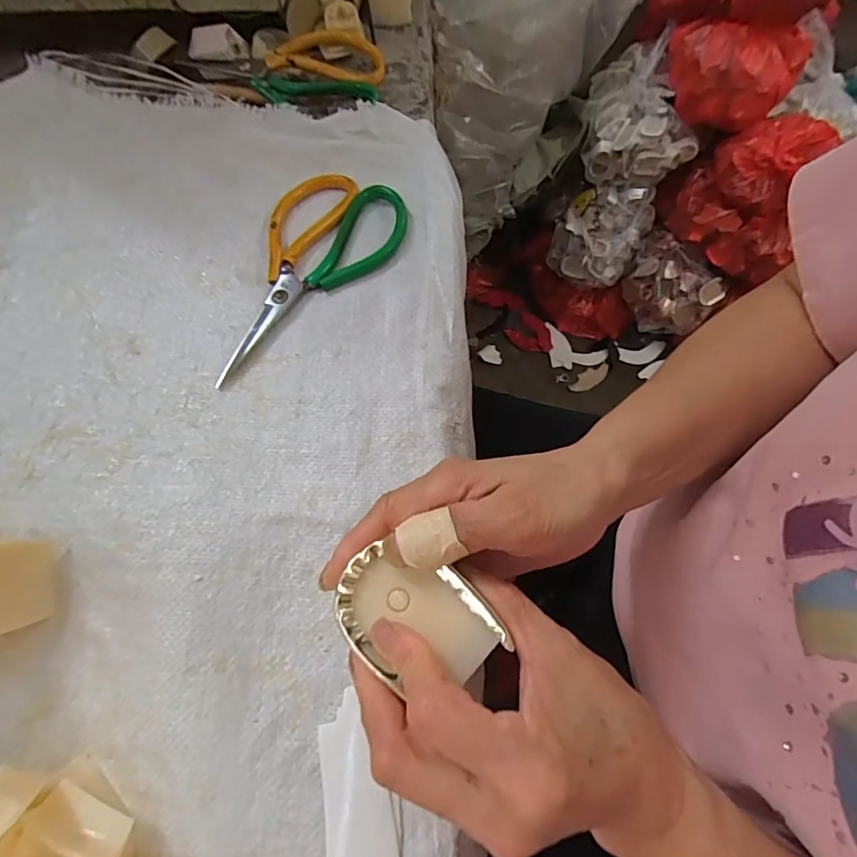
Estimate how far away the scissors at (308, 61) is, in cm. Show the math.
Edge pixels: (251, 75), (385, 74)
True size across the view ≈ 11.8 cm
Size in pixels = √((385 - 251)² + (75 - 74)²) = 134 px
Focal length ≈ 500 px
Depth = focal length · true size / size in pixels = 500 · 11.8 / 134 = 44.0 cm
